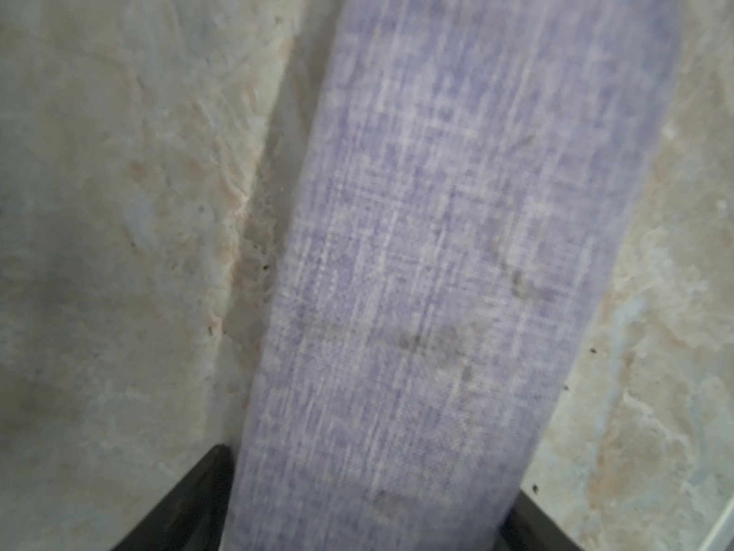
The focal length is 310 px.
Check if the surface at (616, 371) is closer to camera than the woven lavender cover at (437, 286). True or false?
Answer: False.
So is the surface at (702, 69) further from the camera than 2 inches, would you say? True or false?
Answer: True.
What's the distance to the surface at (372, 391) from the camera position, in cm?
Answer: 6.4
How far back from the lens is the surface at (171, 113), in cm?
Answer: 7.5
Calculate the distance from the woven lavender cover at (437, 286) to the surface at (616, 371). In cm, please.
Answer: 8.2
